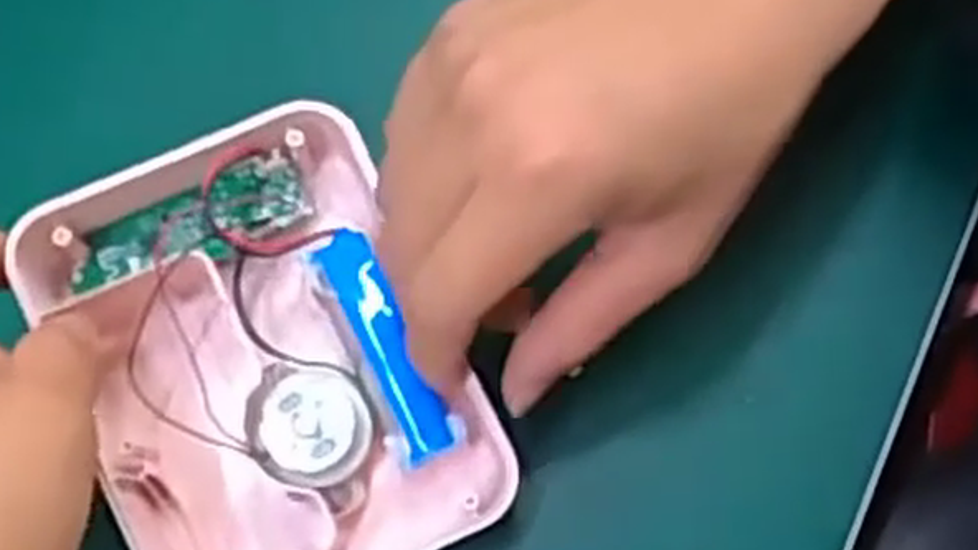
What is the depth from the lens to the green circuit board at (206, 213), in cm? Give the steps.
Edge pixels: (74, 270), (306, 188)
Physical size across the view ≈ 7.0 cm
Size in the image = sqrt((306 - 74)^2 + (270 - 188)^2) = 246 px
Focal length ≈ 1240 px
Depth = focal length * physical size / size in the image = 1240 * 7.0 / 246 = 35.3 cm
